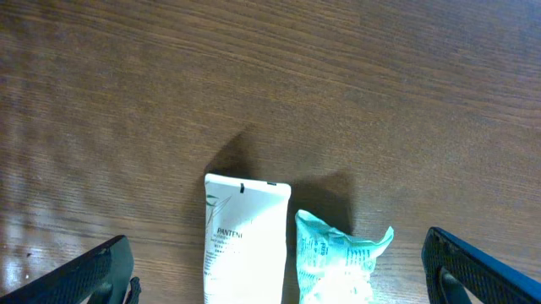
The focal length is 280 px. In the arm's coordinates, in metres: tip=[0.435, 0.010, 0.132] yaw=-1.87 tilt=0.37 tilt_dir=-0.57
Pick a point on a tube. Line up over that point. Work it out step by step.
Tube: pixel (247, 202)
Going straight down, the gripper lands at: (254, 183)
Gap right in the picture ≈ -0.006 m
Gap up in the picture ≈ -0.013 m
Picture right, in the arm's axes = (cos(yaw), sin(yaw)) = (cos(-1.87), sin(-1.87)) = (-0.295, -0.956)
Picture up, in the arm's axes = (-sin(yaw), cos(yaw)) = (0.956, -0.295)
Move = gap right * picture right + gap up * picture up = -0.006 * (-0.295, -0.956) + (-0.013) * (0.956, -0.295) = (-0.011, 0.010) m
New position = tip + move = (0.435, 0.010) + (-0.011, 0.010) = (0.424, 0.020) m
Length of the move = sqrt((-0.011)^2 + 0.010^2) = 0.015 m
Lined up before the move (within 0.02 m)? 0.015 < 0.02, so yes
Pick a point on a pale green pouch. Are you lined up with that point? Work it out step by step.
Pale green pouch: pixel (336, 256)
Going straight down, the gripper lands at: (254, 183)
Gap right in the picture ≈ 0.059 m
Gap up in the picture ≈ -0.053 m
Picture right, in the arm's axes = (cos(yaw), sin(yaw)) = (cos(-1.87), sin(-1.87)) = (-0.295, -0.956)
Picture up, in the arm's axes = (-sin(yaw), cos(yaw)) = (0.956, -0.295)
Move = gap right * picture right + gap up * picture up = 0.059 * (-0.295, -0.956) + (-0.053) * (0.956, -0.295) = (-0.068, -0.041) m
New position = tip + move = (0.435, 0.010) + (-0.068, -0.041) = (0.367, -0.031) m
Length of the move = sqrt((-0.068)^2 + (-0.041)^2) = 0.079 m
Lined up (within 0.02 m)? 0.079 >= 0.02, so no
